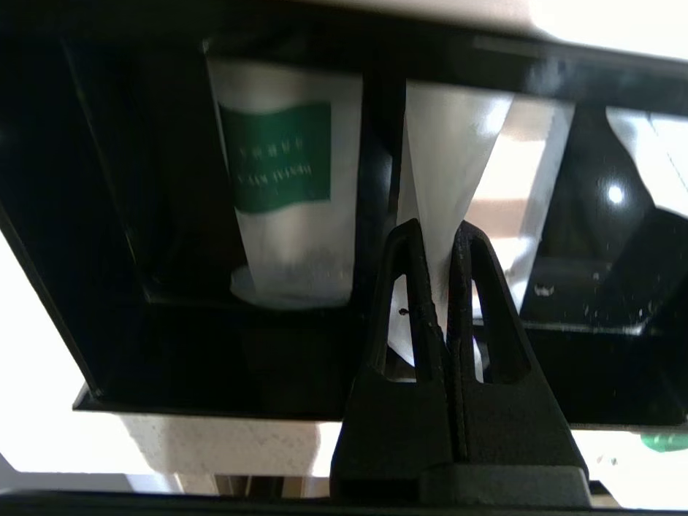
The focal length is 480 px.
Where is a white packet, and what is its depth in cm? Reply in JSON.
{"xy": [287, 108], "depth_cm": 10.6}
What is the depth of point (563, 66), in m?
0.065
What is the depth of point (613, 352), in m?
0.187
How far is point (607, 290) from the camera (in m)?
0.180
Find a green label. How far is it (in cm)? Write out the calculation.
Location: (277, 142)
Edge pixels: (227, 159), (329, 156)
Apparent span = √((329 − 227)² + (159 − 156)²) = 102 px
Physical span ≈ 2.5 cm
Distance = focal length × physical span ÷ apparent span = 480 × 2.5 ÷ 102 = 11.8 cm
